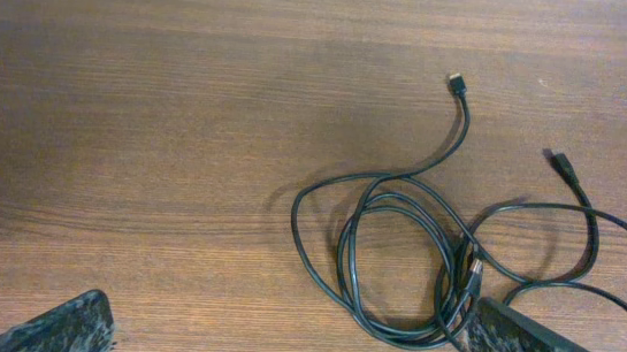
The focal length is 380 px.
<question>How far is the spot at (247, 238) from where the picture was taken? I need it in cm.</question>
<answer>36.8</answer>
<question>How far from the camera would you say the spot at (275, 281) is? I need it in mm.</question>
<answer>353</answer>
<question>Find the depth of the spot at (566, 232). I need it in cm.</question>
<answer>40.9</answer>
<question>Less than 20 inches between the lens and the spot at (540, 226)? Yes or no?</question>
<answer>yes</answer>
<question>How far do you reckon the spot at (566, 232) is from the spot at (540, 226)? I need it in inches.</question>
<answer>1.1</answer>
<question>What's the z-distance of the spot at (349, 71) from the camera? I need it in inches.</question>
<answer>18.6</answer>
